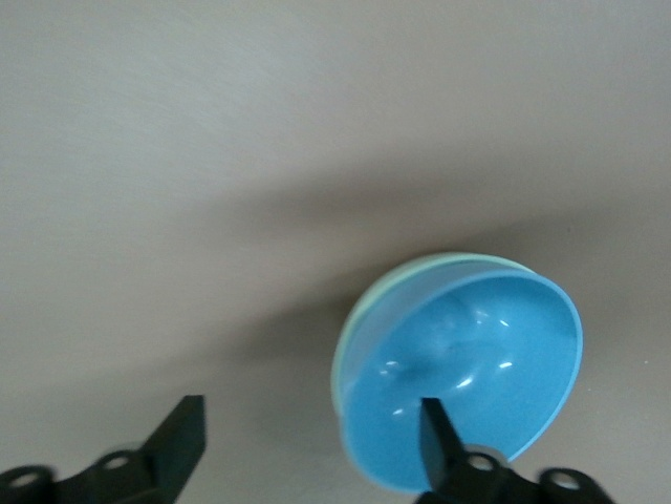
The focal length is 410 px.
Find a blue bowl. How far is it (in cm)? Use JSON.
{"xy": [476, 363], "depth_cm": 25.5}
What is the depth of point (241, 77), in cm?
21.7
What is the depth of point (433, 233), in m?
0.254
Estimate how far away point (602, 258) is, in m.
0.272
